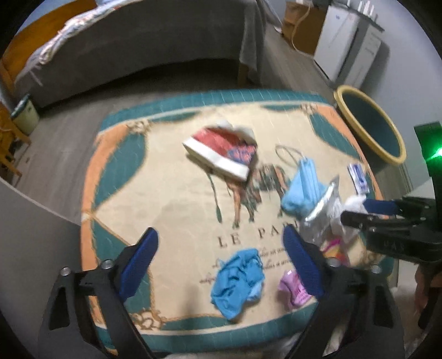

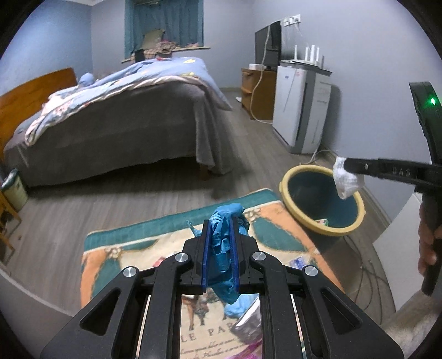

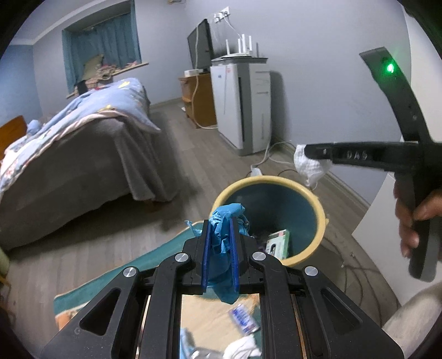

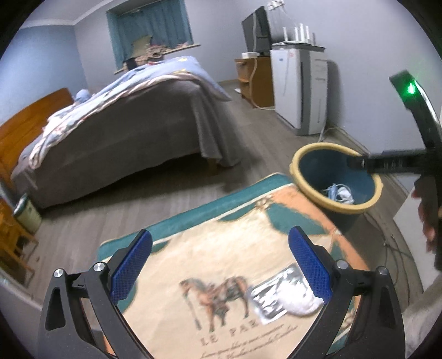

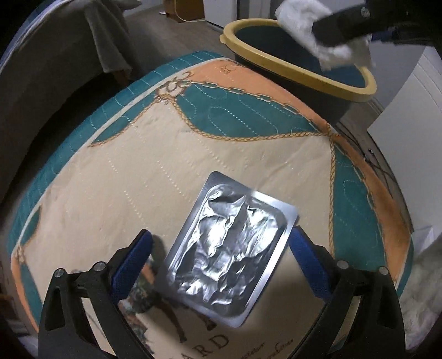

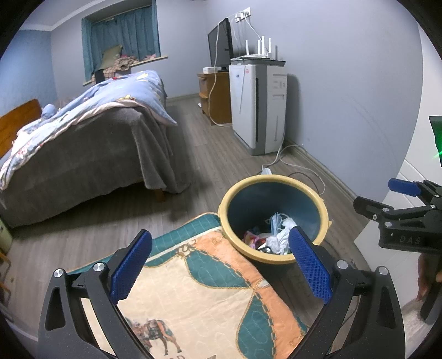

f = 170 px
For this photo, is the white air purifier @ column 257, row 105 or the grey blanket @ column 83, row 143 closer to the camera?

the grey blanket

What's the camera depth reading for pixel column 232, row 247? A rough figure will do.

~0.33m

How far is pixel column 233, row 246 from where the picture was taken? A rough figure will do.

~0.32m

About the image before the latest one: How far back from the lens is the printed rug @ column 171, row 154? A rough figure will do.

~0.13m

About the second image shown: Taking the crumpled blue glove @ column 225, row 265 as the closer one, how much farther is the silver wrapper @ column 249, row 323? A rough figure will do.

~0.08m

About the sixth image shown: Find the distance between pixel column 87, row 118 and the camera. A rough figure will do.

~0.49m

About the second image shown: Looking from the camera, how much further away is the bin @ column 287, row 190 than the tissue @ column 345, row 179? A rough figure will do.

~0.23m

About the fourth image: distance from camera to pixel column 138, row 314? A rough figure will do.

~0.21m

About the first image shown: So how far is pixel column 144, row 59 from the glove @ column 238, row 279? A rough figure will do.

~0.84m

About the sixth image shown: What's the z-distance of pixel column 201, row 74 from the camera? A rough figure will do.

~1.38m

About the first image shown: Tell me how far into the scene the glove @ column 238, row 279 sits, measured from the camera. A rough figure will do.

~0.15m

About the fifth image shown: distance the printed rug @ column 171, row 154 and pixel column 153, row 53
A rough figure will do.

~0.86m

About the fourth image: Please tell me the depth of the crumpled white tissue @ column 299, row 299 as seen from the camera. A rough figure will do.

~0.20m

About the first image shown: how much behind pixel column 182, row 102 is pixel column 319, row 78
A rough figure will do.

~0.54m

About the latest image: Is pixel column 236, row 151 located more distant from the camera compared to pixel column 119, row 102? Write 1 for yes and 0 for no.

1

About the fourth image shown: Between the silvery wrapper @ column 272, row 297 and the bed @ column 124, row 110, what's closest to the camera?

the silvery wrapper

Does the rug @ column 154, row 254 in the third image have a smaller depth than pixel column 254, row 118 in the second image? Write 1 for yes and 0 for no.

1

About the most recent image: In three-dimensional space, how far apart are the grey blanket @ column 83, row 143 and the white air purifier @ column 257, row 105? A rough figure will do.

~0.88m

